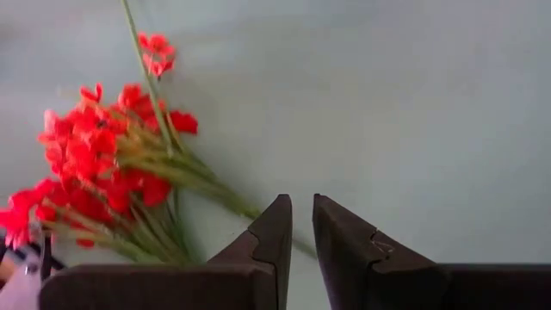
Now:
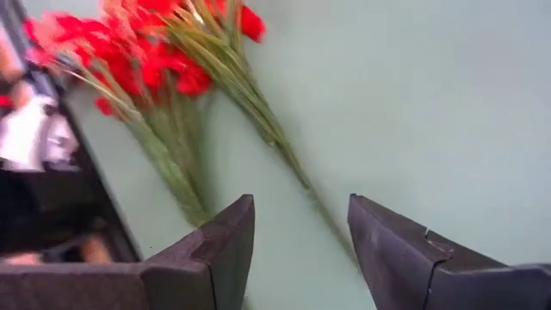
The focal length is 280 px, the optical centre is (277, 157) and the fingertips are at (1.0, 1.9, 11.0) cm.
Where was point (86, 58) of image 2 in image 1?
[48, 214]
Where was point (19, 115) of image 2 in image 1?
[9, 286]
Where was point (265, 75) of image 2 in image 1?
[215, 160]
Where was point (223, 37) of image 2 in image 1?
[166, 146]
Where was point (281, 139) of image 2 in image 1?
[249, 209]
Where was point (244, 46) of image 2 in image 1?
[186, 143]
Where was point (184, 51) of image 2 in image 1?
[138, 171]
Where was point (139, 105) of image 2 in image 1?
[117, 230]
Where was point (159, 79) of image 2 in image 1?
[126, 202]
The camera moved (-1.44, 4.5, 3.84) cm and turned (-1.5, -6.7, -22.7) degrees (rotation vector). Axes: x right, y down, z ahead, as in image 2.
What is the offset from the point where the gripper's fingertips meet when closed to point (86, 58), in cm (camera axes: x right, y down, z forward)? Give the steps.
Same point in image 1: (48, 214)
Lens distortion: small
With the camera's turn undone = (48, 214) rotated by (1.5, 6.7, 22.7) degrees = (95, 123)
Shift in y = 123 - 58 = 65 px
Pixels from centre = 123 - 157 = -34 px
Depth = (focal length × move down - pixels from centre × move ahead) / shift = (280 × 4.5 - (-34) × 3.84) / 65 = (1260 - (-130.56)) / 65 = 1390.56 / 65 = 21.4 cm
Right of the camera ≈ -14.8 cm
Down from the camera ≈ -7.7 cm
Offset = (right, down, depth) - fingertips = (-14.8, -7.7, 21.4) - (1.0, 1.9, 11.0) = (-15.8, -9.6, 10.4) cm
Between the fingers? no
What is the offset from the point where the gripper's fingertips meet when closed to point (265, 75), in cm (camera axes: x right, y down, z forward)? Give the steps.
Same point in image 1: (215, 160)
Lens distortion: small
With the camera's turn undone = (215, 160) rotated by (1.5, 6.7, 22.7) degrees = (253, 135)
Shift in y = 135 - 75 = 60 px
Pixels from centre = 135 - 157 = -22 px
Depth = (focal length × move down - pixels from centre × move ahead) / shift = (280 × 4.5 - (-22) × 3.84) / 60 = (1260 - (-84.48)) / 60 = 1344.48 / 60 = 22.4 cm
Right of the camera = (x - centre x) × depth / focal length = (265 - 277) × 22.4 / 280 = -1.0 cm
Down from the camera = (y - centre y) × depth / focal length = (75 - 157) × 22.4 / 280 = -6.6 cm
Offset = (right, down, depth) - fingertips = (-1.0, -6.6, 22.4) - (1.0, 1.9, 11.0) = (-2.0, -8.5, 11.4) cm
Between the fingers? no
